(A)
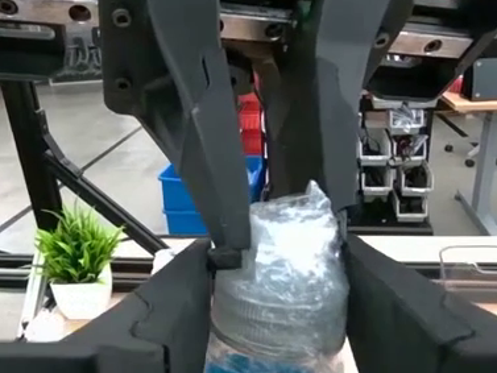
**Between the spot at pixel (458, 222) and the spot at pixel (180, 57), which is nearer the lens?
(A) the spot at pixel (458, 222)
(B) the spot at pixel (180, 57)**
B

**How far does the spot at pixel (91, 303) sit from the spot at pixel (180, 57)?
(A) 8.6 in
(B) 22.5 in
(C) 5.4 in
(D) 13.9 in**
B

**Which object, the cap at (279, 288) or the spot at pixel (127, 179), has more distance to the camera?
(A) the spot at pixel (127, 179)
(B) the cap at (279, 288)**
A

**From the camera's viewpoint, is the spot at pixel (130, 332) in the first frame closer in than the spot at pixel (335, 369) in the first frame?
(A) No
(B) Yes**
B

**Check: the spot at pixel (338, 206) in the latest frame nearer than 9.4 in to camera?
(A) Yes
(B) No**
A

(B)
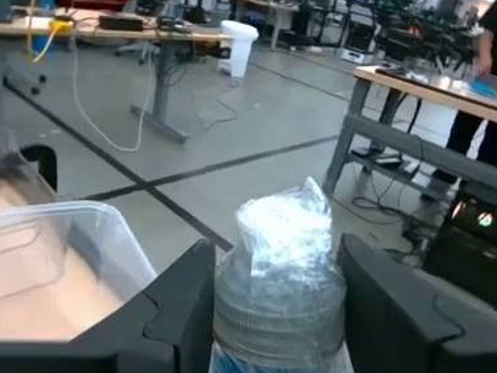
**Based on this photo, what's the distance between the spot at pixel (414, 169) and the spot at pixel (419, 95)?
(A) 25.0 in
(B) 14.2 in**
A

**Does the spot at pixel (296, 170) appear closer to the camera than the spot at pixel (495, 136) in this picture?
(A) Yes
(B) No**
B

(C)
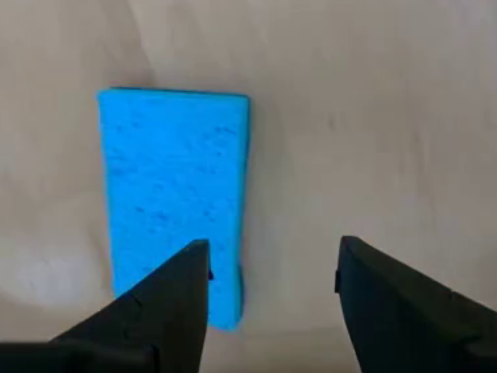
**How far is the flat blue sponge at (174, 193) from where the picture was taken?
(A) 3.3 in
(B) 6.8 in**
B

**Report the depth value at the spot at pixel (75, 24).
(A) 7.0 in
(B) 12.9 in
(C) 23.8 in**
A

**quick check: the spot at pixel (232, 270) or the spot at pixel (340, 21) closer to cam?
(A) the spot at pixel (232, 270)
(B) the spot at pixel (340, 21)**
B

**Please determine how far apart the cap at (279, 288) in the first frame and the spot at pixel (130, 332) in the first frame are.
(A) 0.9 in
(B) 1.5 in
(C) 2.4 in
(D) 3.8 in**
B

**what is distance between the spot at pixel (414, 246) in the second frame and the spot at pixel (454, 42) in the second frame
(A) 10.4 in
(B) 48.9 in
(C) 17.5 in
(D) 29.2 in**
B

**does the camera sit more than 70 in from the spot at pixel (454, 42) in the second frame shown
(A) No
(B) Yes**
B

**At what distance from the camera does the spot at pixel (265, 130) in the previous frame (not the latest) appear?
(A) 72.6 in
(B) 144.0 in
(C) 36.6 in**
B

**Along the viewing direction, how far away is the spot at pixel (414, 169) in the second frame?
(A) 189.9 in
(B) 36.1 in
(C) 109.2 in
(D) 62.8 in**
C

